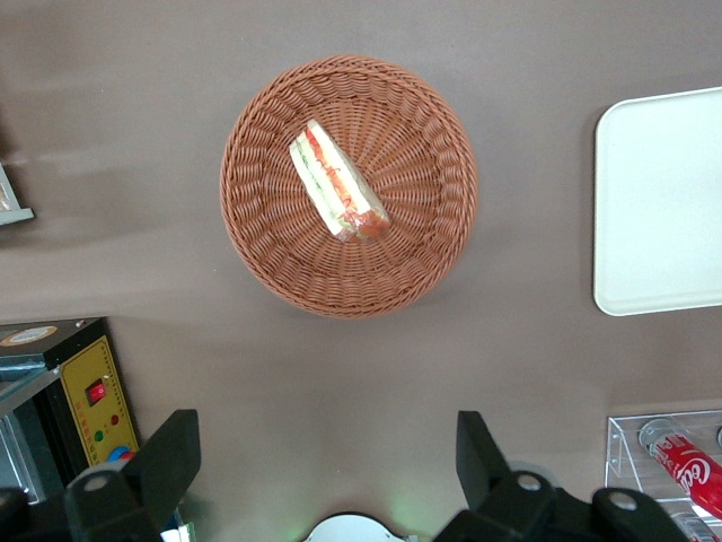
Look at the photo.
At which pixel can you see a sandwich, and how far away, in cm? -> (336, 181), 44.5 centimetres
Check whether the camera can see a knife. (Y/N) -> N
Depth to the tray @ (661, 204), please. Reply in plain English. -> It's roughly 53.4 centimetres from the lens.
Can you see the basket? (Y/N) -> Y
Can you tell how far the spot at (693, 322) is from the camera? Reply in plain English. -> 57.5 centimetres, roughly.
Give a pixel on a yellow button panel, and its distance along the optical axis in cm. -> (90, 395), 56.4 centimetres
